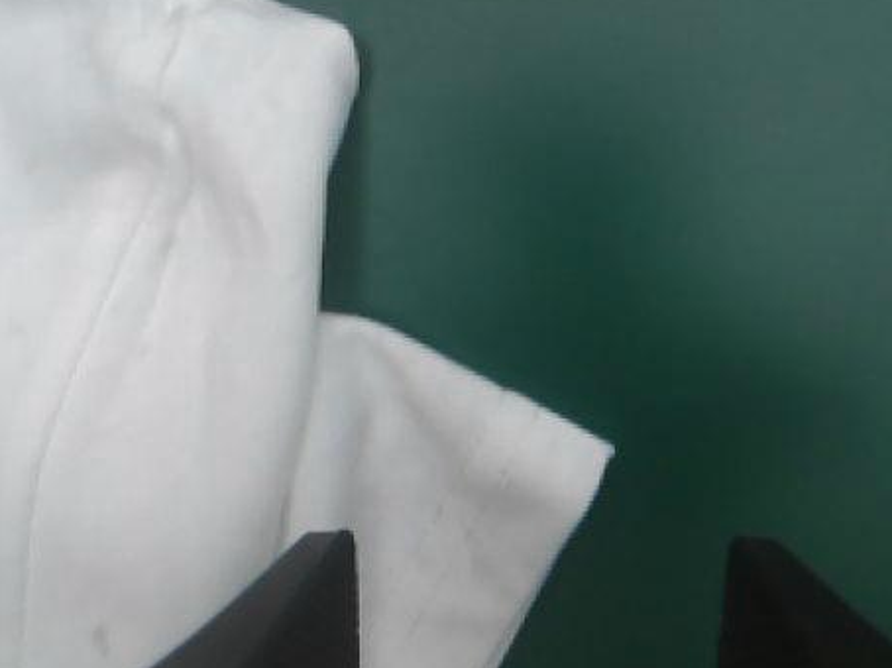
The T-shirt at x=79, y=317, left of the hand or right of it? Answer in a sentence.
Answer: To reach the T-shirt at x=79, y=317, the hand has to go left.
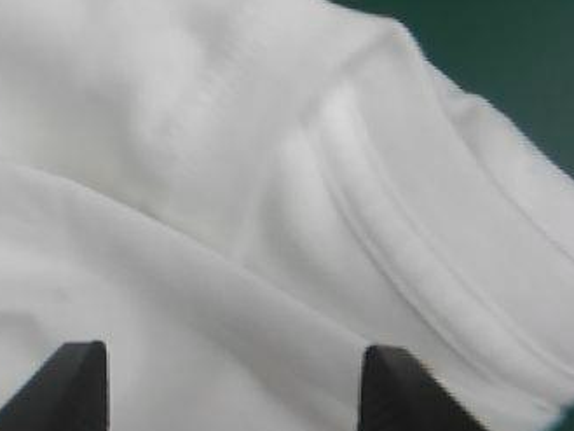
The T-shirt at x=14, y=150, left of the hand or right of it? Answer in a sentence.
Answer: To reach the T-shirt at x=14, y=150, the hand has to go left.
